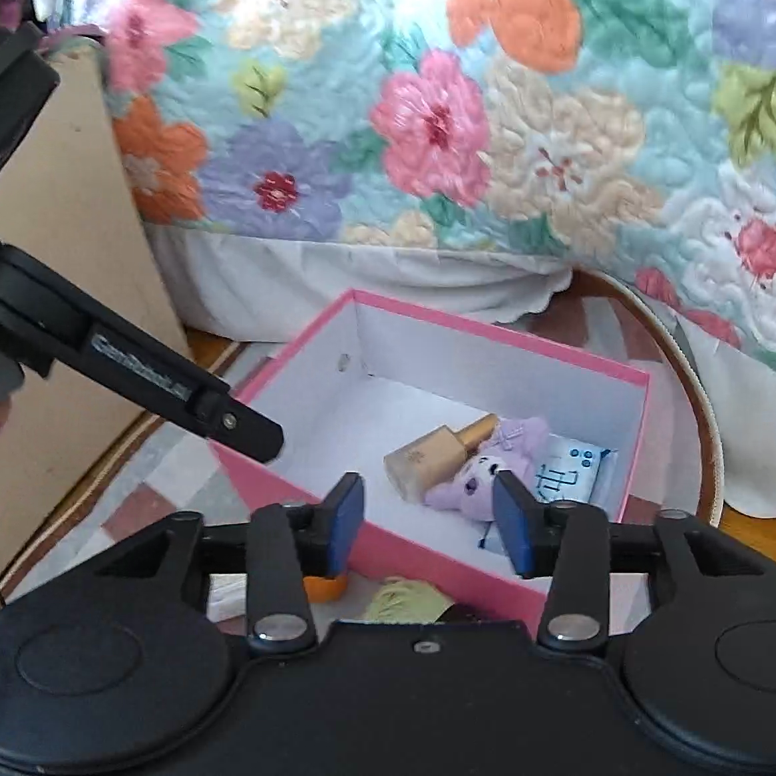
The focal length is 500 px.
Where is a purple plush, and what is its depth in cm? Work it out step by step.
Location: (518, 440)
Opposite edges: (459, 509), (546, 424)
Size in pixels = sqrt((546 - 459)^2 + (509 - 424)^2) = 122 px
Actual size: about 10.0 cm
Distance from the camera = focal length * actual size / size in pixels = 500 * 10.0 / 122 = 41.0 cm
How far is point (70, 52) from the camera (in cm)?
28.0
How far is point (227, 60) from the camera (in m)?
0.386
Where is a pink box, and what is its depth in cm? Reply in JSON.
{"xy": [378, 371], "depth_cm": 51.9}
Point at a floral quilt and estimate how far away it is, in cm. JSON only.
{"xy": [718, 110], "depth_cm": 23.5}
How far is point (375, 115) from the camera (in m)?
0.444
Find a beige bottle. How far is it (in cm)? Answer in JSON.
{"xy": [426, 462], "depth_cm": 40.6}
